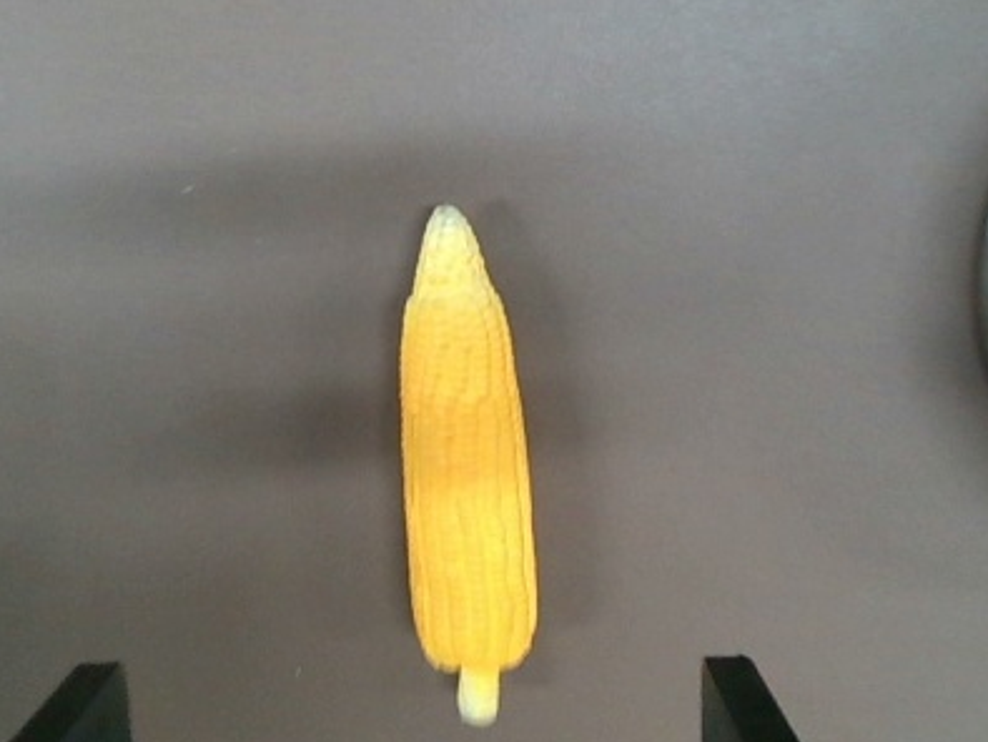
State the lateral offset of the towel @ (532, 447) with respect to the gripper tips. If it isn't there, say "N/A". N/A
Fingertips: closer than 9.4 centimetres to the corn @ (470, 465)? True or false? If it isn't there, say "N/A". False
